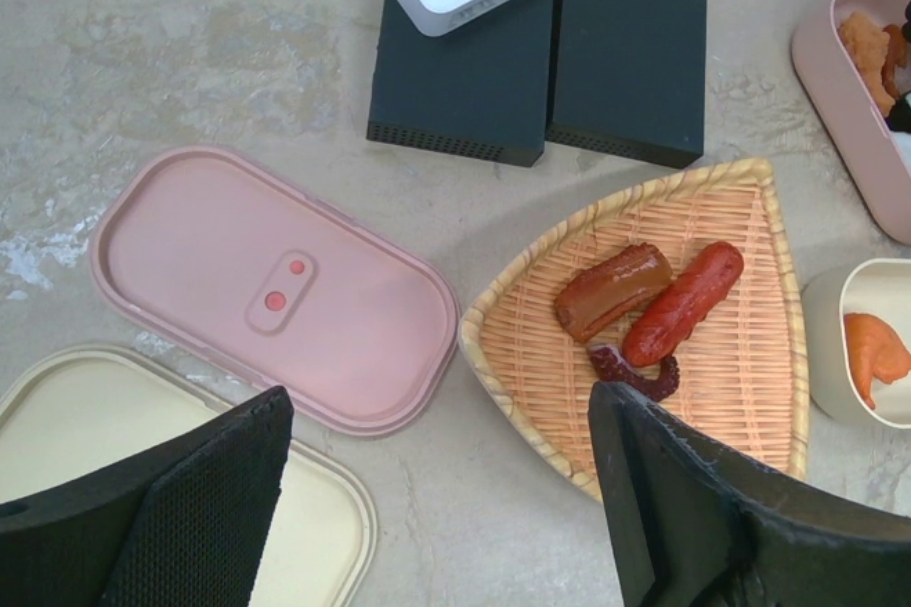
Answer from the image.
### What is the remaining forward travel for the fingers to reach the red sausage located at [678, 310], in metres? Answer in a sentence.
Moving straight along its axis, the tool tip reaches the level of the red sausage located at [678, 310] after 0.134 metres.

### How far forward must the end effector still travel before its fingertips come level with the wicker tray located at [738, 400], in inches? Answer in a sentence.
Moving straight along its axis, the tool tip reaches the level of the wicker tray located at [738, 400] after 4.3 inches.

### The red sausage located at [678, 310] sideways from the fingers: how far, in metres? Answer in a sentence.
Relative to the jaws, the side-to-side position of the red sausage located at [678, 310] is 0.118 metres right.

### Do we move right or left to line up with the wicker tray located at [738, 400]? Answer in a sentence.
Relative to my fingers, the wicker tray located at [738, 400] is on my right.

